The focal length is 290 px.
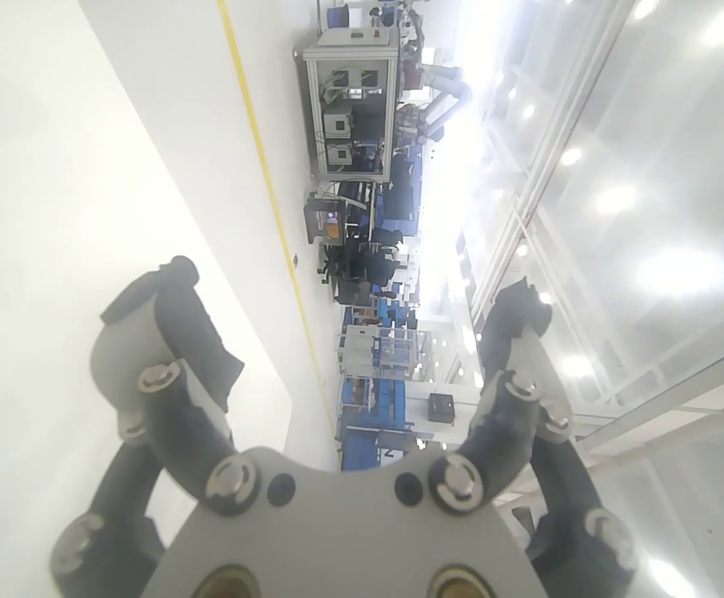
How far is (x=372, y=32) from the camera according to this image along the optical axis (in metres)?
2.628

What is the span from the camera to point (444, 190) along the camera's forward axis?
5626mm

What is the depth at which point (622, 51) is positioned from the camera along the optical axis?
3.722m

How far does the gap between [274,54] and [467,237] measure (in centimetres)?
526.8

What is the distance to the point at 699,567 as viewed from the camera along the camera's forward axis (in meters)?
3.291

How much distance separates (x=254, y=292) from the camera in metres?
2.088

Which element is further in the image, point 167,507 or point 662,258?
point 662,258

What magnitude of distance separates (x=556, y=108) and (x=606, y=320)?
3.252 metres

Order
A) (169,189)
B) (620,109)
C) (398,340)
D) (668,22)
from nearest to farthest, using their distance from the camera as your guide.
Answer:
(169,189), (668,22), (620,109), (398,340)

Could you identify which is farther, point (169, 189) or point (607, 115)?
point (607, 115)

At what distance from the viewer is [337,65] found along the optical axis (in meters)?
2.527

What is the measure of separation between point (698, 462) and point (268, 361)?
4883 mm

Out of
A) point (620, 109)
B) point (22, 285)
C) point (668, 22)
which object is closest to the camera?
point (22, 285)

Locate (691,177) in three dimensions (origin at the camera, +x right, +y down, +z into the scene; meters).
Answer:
(3.390, -1.271, 3.067)

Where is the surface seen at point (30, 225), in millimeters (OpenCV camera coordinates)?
(-243, -54, 205)

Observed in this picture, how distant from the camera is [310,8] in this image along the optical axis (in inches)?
106.73

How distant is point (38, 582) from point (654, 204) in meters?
5.028

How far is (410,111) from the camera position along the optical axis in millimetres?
3377

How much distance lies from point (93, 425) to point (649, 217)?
16.348 feet

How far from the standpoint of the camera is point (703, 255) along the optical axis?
3.030 metres

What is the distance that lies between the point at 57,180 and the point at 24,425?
0.613 feet

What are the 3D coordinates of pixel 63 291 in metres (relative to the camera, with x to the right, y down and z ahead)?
(-0.244, -0.007, 0.234)

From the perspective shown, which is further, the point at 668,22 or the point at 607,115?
the point at 607,115
